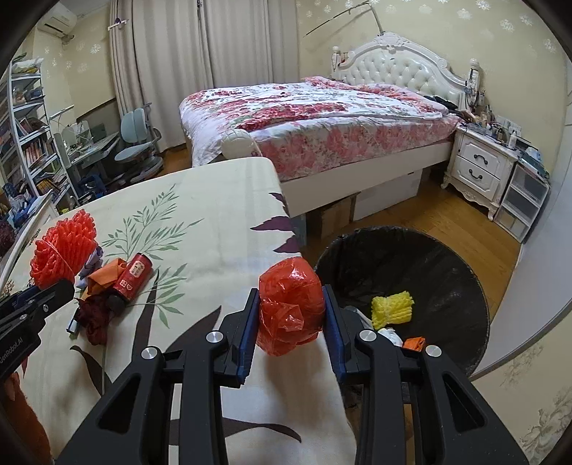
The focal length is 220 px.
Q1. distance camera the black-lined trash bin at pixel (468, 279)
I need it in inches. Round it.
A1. It's roughly 10 inches from the lens.

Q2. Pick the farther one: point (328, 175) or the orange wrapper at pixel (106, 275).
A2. Point (328, 175) is further away.

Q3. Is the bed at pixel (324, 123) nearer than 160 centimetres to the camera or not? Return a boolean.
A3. true

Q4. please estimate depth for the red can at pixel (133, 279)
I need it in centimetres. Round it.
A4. The camera is 18 centimetres from the red can at pixel (133, 279).

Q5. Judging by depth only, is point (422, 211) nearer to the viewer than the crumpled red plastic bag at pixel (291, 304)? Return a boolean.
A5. false

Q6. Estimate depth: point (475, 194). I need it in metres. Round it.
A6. Looks like 1.24 metres.

